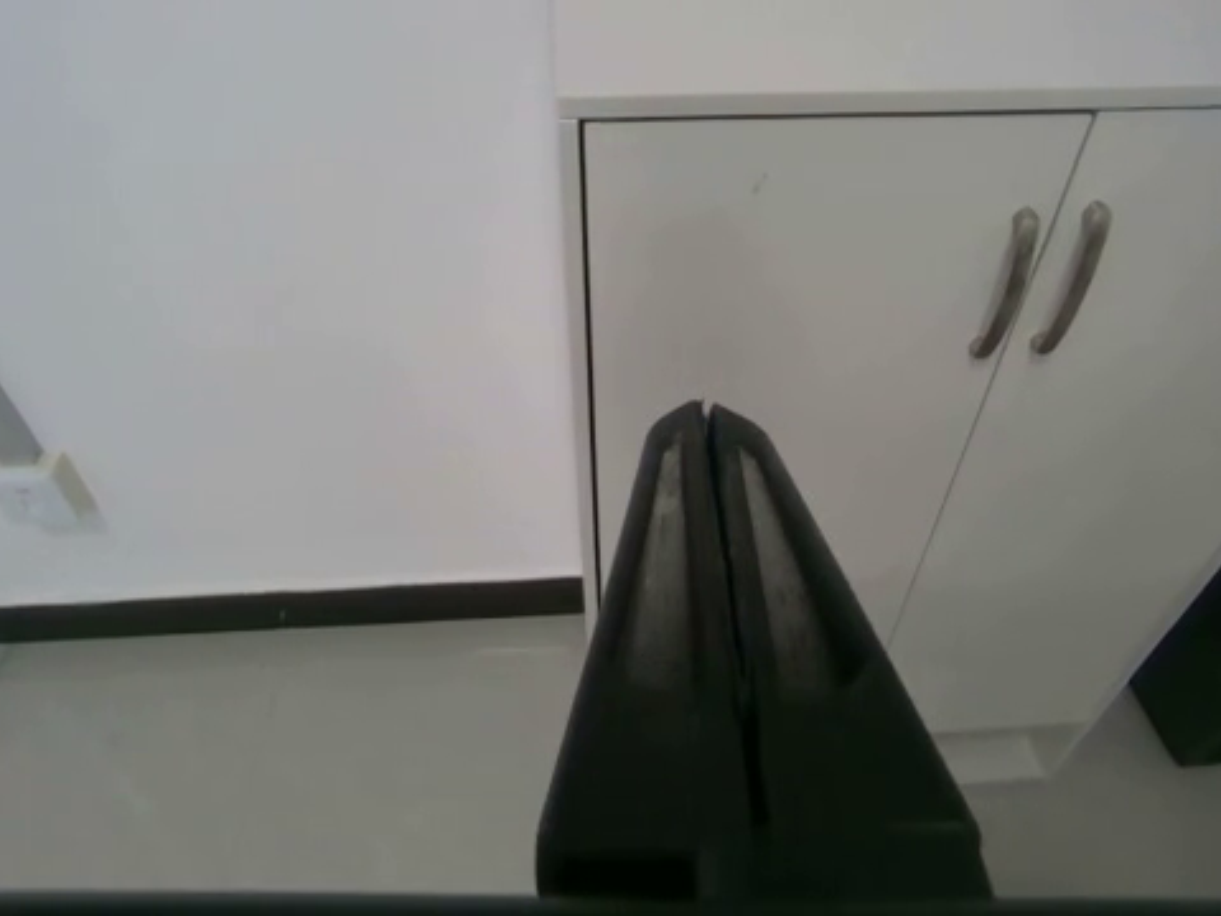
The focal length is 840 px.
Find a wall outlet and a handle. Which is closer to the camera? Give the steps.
Wall outlet: at (39, 492), depth ≈ 89.2 cm
Handle: at (1023, 240), depth ≈ 44.9 cm
Comparison: 44.9 < 89.2
Answer: handle
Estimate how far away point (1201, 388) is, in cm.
55.3
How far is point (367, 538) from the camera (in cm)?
101.3
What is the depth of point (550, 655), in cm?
109.4
